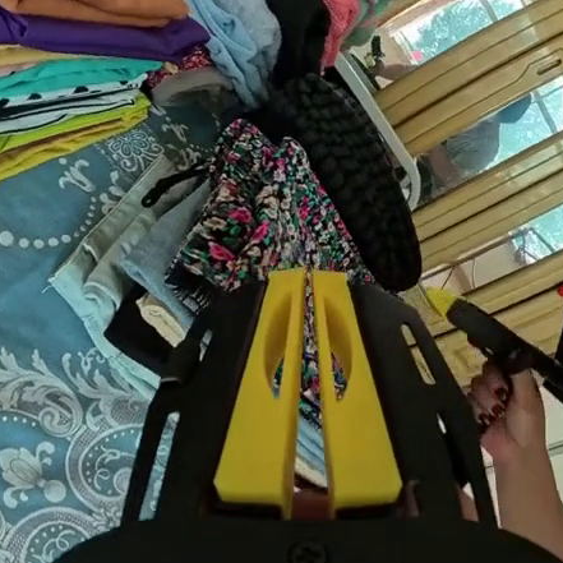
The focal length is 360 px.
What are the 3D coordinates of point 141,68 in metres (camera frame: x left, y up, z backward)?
(0.168, 0.249, -0.365)

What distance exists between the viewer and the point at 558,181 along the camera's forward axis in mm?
839

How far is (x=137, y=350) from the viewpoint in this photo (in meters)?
0.276

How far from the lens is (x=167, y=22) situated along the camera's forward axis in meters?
0.322

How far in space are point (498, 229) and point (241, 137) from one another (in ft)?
3.095

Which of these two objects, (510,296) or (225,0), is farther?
(510,296)

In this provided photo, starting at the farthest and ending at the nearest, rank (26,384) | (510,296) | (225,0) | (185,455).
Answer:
(510,296) → (225,0) → (26,384) → (185,455)

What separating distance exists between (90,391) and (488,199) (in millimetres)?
1071

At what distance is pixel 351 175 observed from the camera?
20.27 inches

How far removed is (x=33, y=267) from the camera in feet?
0.915

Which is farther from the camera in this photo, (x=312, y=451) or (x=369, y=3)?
(x=369, y=3)

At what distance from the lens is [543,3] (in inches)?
23.94

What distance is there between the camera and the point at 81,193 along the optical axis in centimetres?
34.8

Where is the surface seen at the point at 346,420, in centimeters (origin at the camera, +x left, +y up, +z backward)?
(-1.4, -3.0, -7.4)

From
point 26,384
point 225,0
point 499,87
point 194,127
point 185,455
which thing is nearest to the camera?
point 185,455

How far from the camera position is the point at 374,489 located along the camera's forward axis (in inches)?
2.38

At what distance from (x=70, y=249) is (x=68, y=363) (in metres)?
0.109

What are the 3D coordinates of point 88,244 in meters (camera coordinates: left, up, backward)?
(0.170, 0.033, -0.292)

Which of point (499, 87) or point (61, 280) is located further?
point (499, 87)

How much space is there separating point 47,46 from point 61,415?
276 millimetres

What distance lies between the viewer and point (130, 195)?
14.51 inches

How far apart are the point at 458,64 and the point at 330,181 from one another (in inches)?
24.47

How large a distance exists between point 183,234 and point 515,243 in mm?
1133
